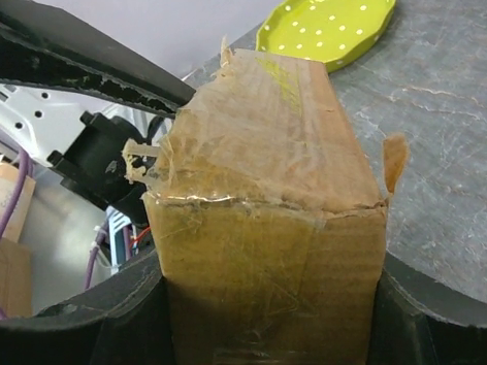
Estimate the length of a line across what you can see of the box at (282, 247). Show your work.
Actual size ≈ 5.2 cm
Endpoints: (149, 222), (383, 266)
Apparent size = √((383 − 149)² + (266 − 222)²) = 238 px
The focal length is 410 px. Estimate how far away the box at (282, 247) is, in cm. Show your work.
Distance from the camera = focal length × actual size ÷ apparent size = 410 × 5.2 ÷ 238 = 9.0 cm
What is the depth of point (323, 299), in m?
0.089
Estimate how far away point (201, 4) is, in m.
0.667
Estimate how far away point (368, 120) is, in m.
0.426
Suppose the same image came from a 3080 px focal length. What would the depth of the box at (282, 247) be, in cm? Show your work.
Distance from the camera = focal length × actual size ÷ apparent size = 3080 × 5.2 ÷ 238 = 67.3 cm
